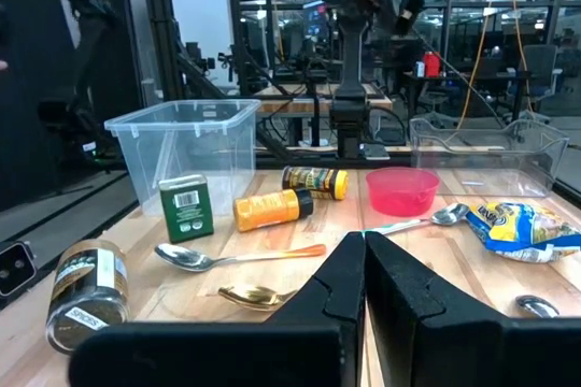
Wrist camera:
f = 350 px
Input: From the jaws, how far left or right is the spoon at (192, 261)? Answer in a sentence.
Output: Lining my fingers up with the spoon at (192, 261) takes a sideways move of 18.2 cm left.
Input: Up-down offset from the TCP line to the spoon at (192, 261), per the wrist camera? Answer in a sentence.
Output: In tool coordinates, the vertical delta from the gripper's pointing axis to the spoon at (192, 261) is 16.1 cm down.
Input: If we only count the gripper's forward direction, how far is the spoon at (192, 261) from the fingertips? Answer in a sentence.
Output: The gripper's remaining advance to be level with the spoon at (192, 261) is 25.1 cm.
